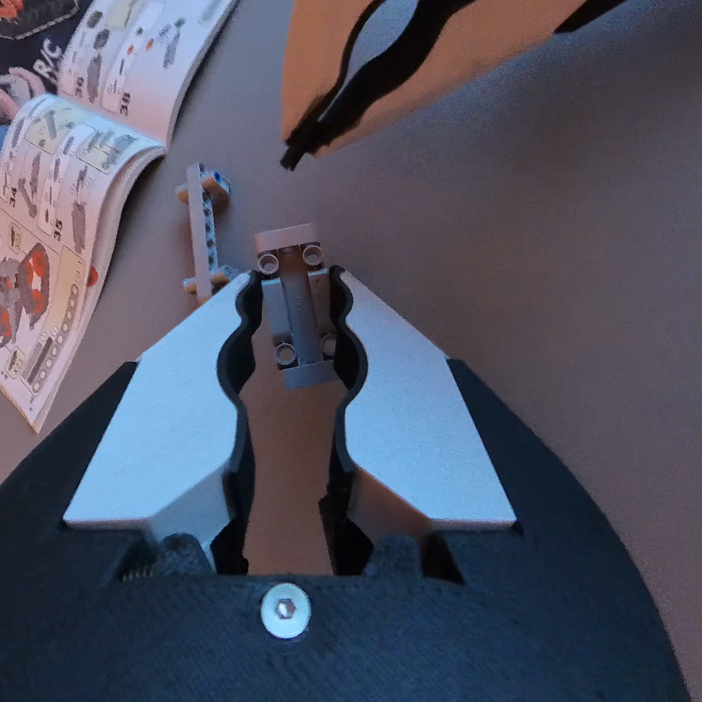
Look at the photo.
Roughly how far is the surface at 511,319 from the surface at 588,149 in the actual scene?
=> ~6.2 cm
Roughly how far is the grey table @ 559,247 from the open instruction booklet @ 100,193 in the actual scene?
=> ~21.3 cm
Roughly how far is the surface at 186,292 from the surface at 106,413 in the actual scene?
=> ~13.8 cm
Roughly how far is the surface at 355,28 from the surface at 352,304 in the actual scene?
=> ~6.4 cm
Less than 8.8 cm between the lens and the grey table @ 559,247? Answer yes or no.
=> No
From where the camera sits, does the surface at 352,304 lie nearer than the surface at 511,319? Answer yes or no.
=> Yes
